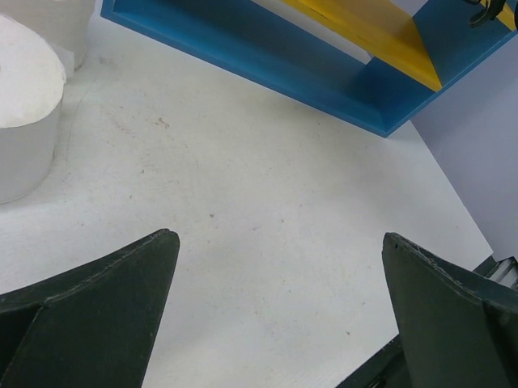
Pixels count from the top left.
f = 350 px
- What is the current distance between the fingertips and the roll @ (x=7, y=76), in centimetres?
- It measures 22.6 centimetres.
